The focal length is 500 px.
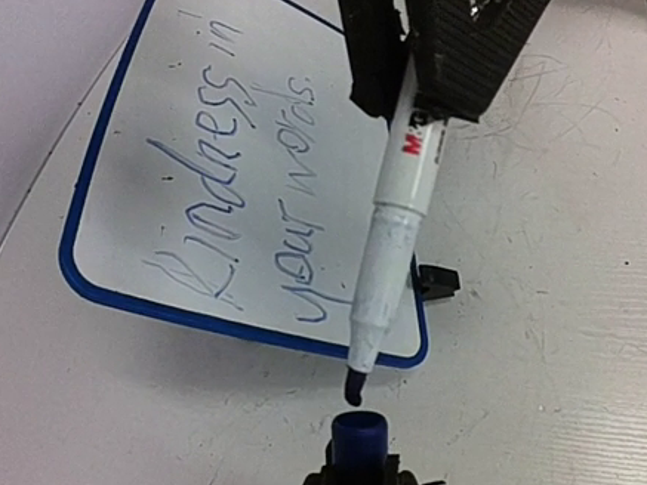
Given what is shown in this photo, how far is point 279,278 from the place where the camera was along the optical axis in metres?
0.254

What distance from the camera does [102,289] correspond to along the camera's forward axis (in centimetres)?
19.4

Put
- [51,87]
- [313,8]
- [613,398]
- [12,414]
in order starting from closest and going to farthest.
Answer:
[613,398] → [12,414] → [313,8] → [51,87]

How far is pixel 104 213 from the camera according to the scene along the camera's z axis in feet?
0.678

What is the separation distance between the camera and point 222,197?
254 mm

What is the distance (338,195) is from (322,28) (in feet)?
0.570

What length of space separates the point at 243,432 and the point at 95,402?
0.494 ft

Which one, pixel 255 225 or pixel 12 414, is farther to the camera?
pixel 12 414

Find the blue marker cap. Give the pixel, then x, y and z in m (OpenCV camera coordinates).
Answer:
[357, 448], at (0.006, 0.038, 0.087)

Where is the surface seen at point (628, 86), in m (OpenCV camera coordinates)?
(0.263, -0.136, 0.367)

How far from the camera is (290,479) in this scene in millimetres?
311

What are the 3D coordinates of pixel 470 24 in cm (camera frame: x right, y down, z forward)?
(2.4, -3.7, 7.8)

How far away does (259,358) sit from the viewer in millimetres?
362

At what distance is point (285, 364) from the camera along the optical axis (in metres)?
0.353

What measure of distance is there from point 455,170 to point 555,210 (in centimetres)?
8.6

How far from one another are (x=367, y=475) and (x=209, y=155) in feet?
0.677

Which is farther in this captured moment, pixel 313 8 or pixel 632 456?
pixel 313 8

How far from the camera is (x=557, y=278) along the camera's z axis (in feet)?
1.036
